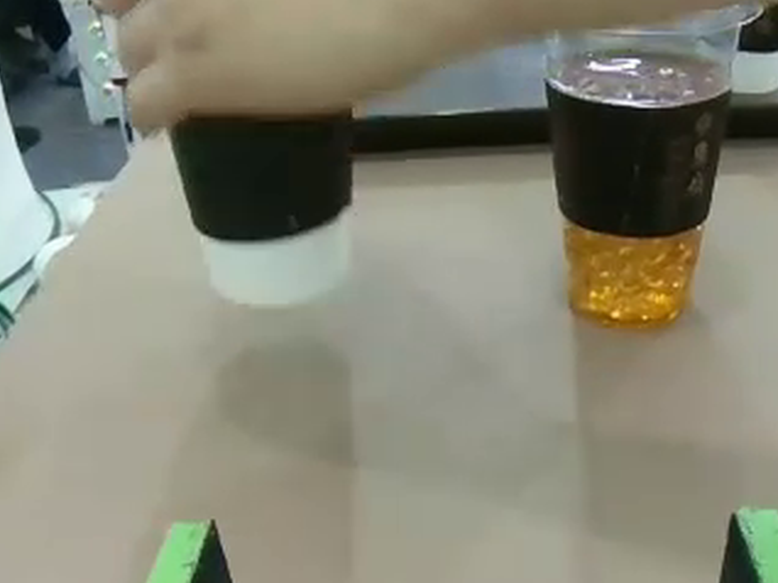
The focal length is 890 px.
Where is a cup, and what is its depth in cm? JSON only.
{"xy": [639, 94], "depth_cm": 31.6}
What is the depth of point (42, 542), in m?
0.288
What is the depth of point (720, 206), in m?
0.477
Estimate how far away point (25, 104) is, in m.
3.322
